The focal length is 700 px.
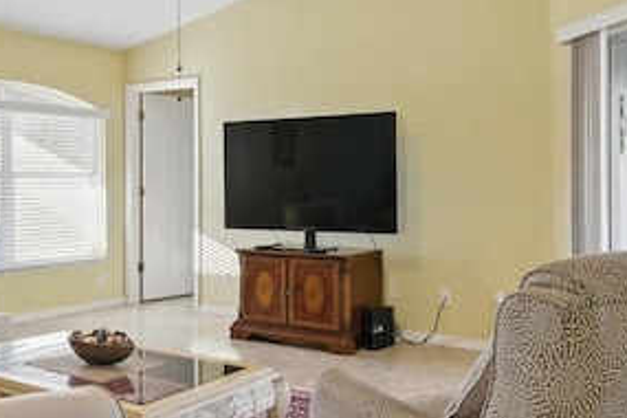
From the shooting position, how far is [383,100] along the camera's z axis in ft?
16.7

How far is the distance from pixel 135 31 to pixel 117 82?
615mm

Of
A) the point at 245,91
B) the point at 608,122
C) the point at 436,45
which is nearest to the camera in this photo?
the point at 608,122

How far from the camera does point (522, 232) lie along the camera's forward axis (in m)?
4.59

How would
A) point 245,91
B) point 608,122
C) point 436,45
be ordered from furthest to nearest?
point 245,91, point 436,45, point 608,122

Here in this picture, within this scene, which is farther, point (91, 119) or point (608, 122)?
point (91, 119)

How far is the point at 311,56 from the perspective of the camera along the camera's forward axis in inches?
214

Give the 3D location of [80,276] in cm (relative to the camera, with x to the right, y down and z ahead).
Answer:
(-206, 58, 616)

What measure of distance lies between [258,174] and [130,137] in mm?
1806

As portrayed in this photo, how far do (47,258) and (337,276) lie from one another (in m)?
2.68

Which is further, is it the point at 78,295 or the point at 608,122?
the point at 78,295

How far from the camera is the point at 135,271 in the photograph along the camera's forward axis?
21.6 ft

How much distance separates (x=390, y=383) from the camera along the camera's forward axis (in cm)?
401

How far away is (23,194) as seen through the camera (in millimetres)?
5757

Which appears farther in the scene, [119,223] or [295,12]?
[119,223]

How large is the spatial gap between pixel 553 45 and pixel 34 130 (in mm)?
4135

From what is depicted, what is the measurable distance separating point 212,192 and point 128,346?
11.1 feet

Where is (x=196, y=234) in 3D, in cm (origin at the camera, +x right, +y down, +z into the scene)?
(-102, 21, 608)

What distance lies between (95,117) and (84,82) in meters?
0.32

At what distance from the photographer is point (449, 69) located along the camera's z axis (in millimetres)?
4822

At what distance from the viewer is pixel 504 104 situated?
15.2ft

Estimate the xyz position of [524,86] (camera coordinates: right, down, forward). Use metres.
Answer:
(1.37, -0.80, 4.54)

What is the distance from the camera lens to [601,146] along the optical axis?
409 cm
